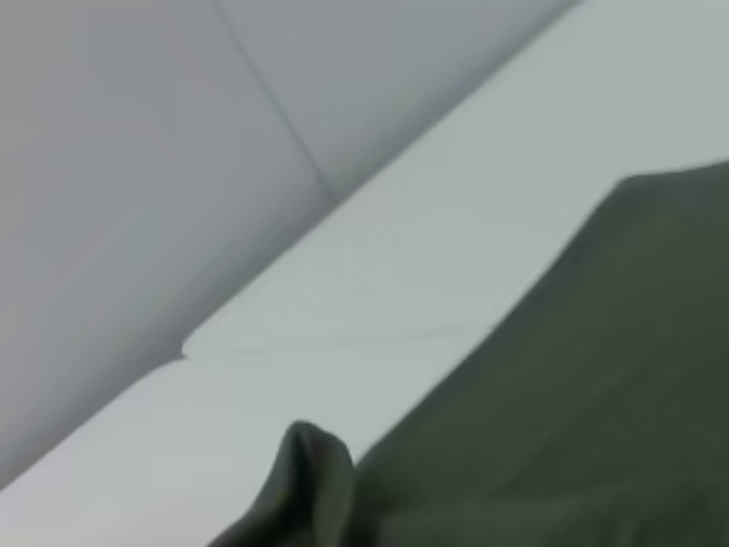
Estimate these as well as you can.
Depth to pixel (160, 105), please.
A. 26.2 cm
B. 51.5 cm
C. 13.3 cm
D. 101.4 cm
D
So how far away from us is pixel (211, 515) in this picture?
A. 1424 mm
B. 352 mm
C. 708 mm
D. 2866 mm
C
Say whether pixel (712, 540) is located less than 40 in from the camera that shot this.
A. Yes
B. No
A
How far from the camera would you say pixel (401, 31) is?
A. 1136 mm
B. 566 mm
A
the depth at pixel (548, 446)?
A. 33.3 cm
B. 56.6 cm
B
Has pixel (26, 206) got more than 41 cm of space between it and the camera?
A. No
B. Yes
B
